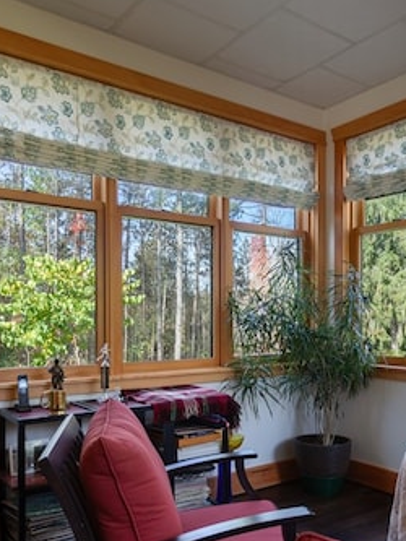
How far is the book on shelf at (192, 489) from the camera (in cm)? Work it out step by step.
Opposite edges: (174, 488), (215, 488)
Actual size ≈ 22.9 cm
Size in pixels = 215 - 174 = 41 px
Focal length ≈ 490 px
Depth = focal length · actual size / size in pixels = 490 · 22.9 / 41 = 273.7 cm
